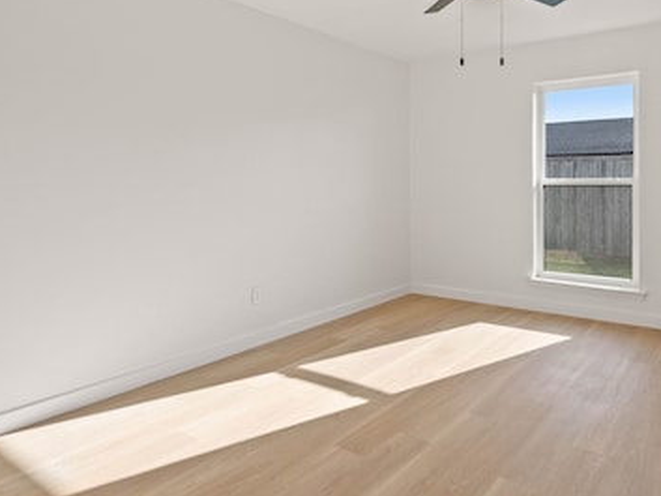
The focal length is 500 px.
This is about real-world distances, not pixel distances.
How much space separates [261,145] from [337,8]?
1.19 metres

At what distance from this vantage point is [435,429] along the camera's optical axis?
258 centimetres

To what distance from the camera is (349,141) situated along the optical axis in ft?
15.4

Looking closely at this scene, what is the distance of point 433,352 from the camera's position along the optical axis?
366cm

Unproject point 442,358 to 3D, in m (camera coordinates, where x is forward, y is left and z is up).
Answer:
(3.53, -0.81, -0.76)

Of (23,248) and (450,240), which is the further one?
(450,240)

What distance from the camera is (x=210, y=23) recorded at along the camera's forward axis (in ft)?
11.7

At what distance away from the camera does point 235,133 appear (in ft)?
12.5

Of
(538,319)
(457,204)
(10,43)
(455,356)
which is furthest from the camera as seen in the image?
(457,204)

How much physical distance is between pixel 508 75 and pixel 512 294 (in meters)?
2.14

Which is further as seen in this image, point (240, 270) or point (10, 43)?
point (240, 270)

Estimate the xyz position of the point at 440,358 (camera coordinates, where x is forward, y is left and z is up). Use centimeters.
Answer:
(354, -80, -76)

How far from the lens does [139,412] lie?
10.1 ft

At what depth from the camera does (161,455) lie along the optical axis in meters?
2.60

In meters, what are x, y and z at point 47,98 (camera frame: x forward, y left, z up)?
(2.95, 1.46, 0.82)

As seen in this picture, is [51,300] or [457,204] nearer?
[51,300]

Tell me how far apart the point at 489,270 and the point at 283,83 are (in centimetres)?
266

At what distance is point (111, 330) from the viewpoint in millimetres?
3322

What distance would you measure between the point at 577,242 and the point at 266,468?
11.5ft

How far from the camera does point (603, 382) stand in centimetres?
294

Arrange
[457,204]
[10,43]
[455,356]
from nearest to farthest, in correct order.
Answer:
1. [10,43]
2. [455,356]
3. [457,204]

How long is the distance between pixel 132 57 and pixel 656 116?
3.89 metres

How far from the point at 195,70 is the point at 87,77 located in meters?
0.69
